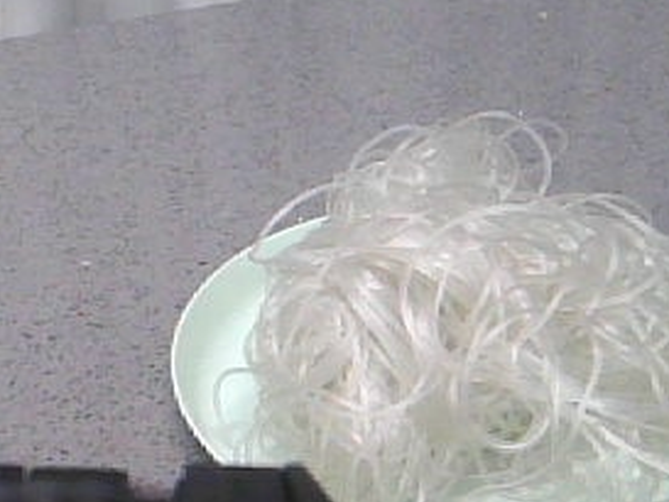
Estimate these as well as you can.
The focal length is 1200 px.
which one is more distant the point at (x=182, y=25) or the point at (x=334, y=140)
The point at (x=182, y=25)
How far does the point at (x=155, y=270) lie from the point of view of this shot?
About 48.4 cm
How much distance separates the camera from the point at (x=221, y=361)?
About 42.0 cm
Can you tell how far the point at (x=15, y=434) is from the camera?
About 40.0 cm
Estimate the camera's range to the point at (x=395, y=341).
About 34.8 cm
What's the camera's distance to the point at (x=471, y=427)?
About 34.9 cm
